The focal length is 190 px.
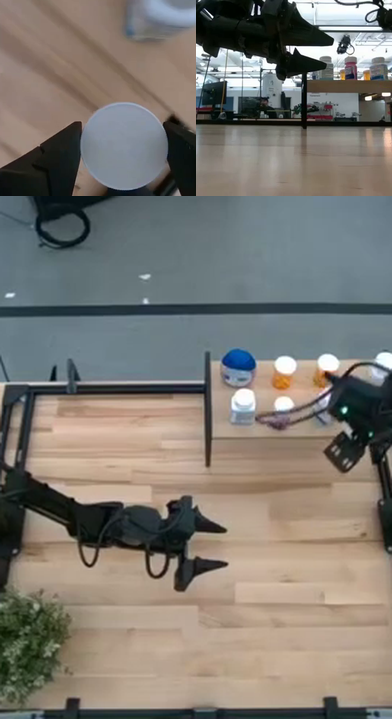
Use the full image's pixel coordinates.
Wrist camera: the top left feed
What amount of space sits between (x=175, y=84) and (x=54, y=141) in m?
0.137

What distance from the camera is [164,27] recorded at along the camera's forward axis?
130 millimetres

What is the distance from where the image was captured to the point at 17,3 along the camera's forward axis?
0.297 meters

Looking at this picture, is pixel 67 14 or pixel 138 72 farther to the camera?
pixel 67 14

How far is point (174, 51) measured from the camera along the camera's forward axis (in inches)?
6.91

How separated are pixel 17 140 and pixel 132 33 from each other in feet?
0.807

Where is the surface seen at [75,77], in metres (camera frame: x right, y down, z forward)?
(-0.036, -0.033, 0.314)

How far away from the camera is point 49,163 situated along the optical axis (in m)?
0.062

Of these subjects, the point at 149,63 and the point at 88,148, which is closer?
the point at 88,148

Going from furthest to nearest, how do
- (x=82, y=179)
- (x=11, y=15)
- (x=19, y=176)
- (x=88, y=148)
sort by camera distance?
(x=82, y=179), (x=11, y=15), (x=88, y=148), (x=19, y=176)

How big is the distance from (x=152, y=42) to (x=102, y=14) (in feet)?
0.548

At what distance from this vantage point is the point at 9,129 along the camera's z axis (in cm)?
31.0

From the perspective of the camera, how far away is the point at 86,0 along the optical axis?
0.306 m

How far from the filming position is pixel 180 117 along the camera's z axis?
18.2 centimetres

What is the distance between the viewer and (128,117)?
0.098 metres

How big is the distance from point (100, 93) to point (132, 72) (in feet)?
0.488

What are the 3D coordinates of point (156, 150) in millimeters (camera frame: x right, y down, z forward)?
(30, 26, 97)
